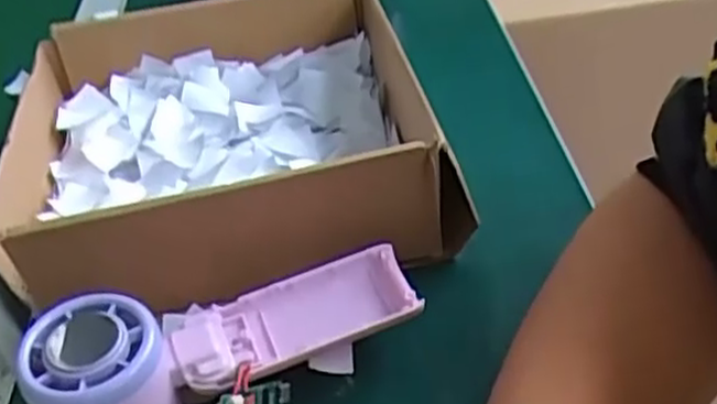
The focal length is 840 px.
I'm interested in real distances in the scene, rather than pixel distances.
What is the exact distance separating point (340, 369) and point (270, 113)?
0.19m

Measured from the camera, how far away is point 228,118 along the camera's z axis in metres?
0.52

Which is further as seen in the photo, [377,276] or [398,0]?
[398,0]

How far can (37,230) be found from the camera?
36.8cm

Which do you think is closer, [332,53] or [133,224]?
[133,224]

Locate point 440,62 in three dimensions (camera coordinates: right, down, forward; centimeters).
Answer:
(6.4, -11.0, 66.6)

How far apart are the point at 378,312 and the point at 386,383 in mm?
33

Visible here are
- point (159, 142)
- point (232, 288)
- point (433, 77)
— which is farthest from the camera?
point (433, 77)

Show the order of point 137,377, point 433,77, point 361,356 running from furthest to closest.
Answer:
point 433,77 > point 361,356 > point 137,377

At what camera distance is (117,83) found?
1.758 ft

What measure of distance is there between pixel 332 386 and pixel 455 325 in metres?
0.07

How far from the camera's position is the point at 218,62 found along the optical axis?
1.750 ft

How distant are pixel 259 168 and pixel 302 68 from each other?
0.10m

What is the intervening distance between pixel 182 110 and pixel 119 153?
0.156 ft

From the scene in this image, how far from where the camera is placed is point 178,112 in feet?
1.70

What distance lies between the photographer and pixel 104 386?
32.8cm

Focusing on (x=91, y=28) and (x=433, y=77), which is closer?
(x=91, y=28)

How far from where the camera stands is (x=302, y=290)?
391mm

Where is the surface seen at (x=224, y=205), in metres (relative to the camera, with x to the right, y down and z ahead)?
(-0.060, 0.002, 0.383)

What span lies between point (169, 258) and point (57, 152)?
0.14 m

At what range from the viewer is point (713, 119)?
0.31 metres

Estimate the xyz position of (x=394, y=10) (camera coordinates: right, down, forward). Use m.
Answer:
(0.030, -0.159, 0.702)

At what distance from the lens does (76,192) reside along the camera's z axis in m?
0.46
